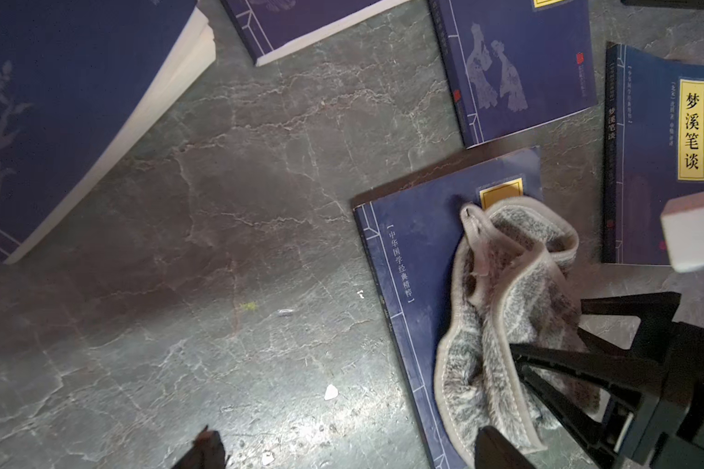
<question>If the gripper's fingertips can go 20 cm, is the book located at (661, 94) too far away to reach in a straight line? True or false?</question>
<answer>true</answer>
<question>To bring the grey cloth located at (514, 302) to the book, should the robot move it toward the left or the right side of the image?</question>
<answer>right</answer>
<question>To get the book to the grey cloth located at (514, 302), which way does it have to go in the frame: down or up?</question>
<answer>down</answer>
